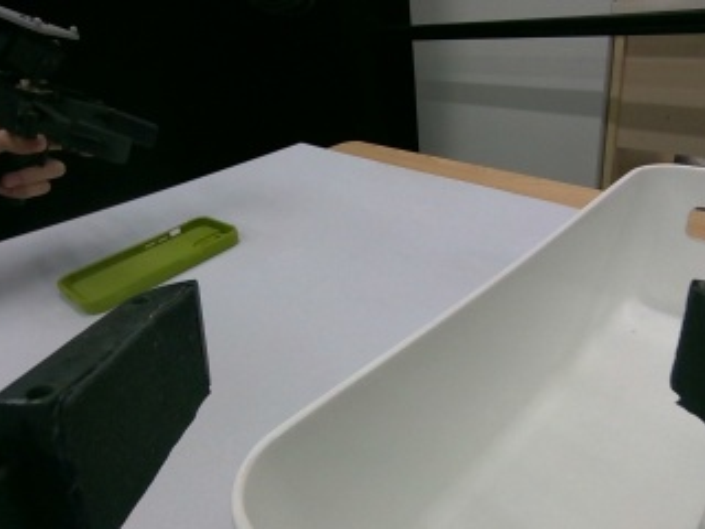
Please tell me whether the case @ (150, 263) or pixel (551, 62) is farther from the camera.
pixel (551, 62)

Please tell me whether pixel (523, 331) or pixel (137, 285) is farther from the camera.
pixel (137, 285)

Please tell me whether pixel (628, 100) or pixel (545, 31) is farther from the camera.
pixel (628, 100)

How far does the camera sit from pixel (556, 162)? Use cm. Roughly is fine. Just the number.
152

Using depth, how far is pixel (545, 31) from pixel (516, 164)? Use cm. Roughly is fine. Just the number.
59

How far is the case @ (150, 263) to pixel (551, 62)? Use cm. Roughly is fine. Just the number.
137

